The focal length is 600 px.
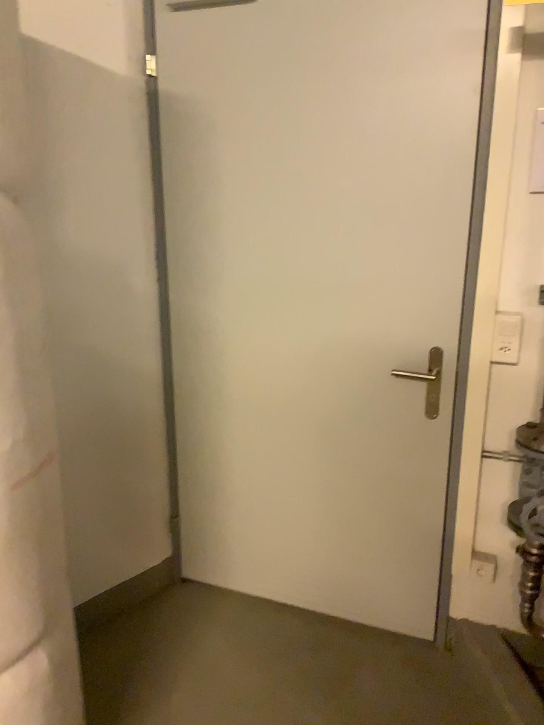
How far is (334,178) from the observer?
181 centimetres

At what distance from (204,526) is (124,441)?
18.7 inches

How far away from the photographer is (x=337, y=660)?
6.64 feet

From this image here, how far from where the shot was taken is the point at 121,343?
206cm

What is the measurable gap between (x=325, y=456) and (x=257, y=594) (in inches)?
26.5

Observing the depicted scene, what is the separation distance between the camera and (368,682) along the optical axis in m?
1.94

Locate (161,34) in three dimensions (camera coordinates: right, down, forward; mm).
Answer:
(-343, -1006, 1896)

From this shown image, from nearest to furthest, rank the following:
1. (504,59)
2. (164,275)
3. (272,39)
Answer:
(504,59) → (272,39) → (164,275)

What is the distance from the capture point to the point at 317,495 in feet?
6.91

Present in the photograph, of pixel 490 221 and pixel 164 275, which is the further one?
pixel 164 275

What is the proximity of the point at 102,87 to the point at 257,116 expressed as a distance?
1.57ft

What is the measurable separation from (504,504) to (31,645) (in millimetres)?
1385

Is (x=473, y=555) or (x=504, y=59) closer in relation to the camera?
(x=504, y=59)

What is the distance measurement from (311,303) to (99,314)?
692 mm

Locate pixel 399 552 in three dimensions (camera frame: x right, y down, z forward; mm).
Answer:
(436, 670, 2047)

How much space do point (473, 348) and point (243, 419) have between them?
82 centimetres

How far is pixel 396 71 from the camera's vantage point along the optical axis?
5.46 feet

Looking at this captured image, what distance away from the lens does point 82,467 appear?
2033mm

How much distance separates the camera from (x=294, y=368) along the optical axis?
2.01 metres

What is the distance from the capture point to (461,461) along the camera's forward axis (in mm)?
1864

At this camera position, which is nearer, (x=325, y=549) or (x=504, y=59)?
(x=504, y=59)

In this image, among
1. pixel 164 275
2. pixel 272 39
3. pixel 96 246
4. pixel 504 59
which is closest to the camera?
pixel 504 59

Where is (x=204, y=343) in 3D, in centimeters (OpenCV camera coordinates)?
(-23, -4, 212)
